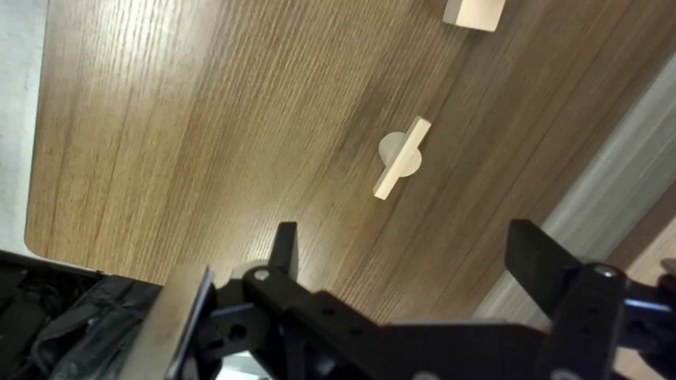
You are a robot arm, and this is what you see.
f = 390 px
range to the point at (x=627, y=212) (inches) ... 16
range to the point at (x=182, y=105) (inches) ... 12
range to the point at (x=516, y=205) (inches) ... 15
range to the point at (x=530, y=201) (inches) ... 15
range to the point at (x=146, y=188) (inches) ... 13
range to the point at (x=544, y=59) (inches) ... 12
